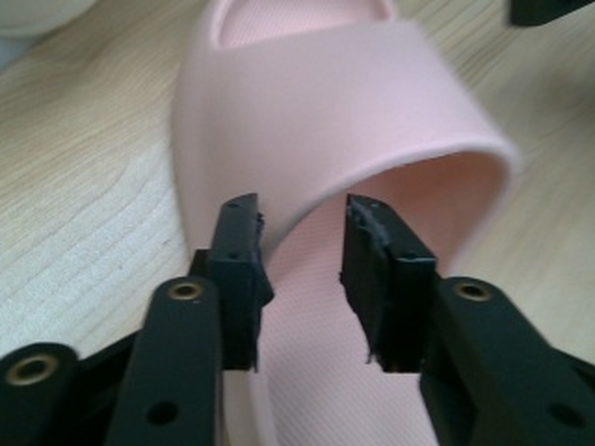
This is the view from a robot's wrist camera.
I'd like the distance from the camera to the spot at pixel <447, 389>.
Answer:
~2.9 in.
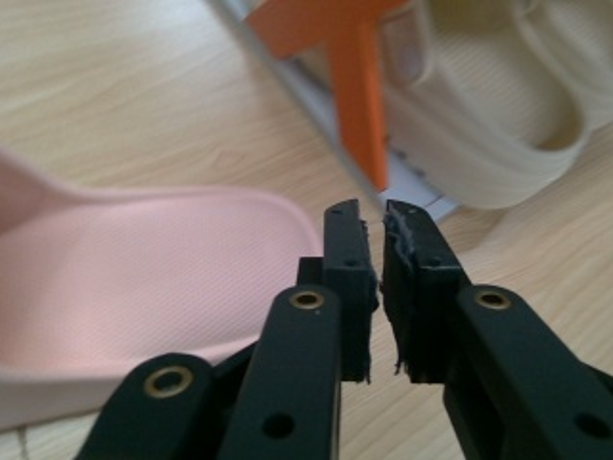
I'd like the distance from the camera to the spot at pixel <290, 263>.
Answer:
~8.8 in.
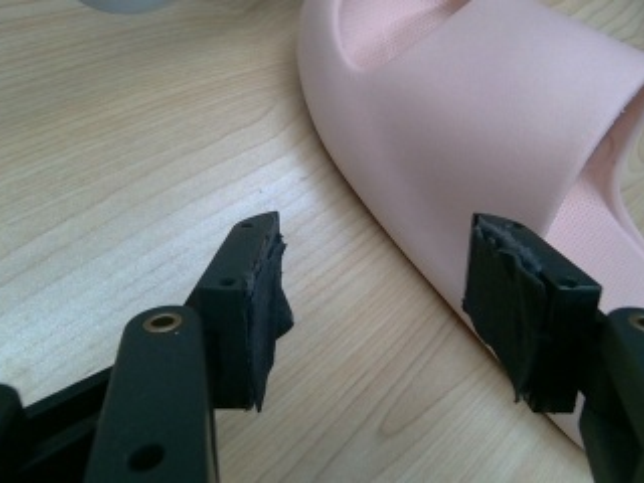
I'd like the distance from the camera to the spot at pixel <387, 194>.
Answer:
~6.6 in.
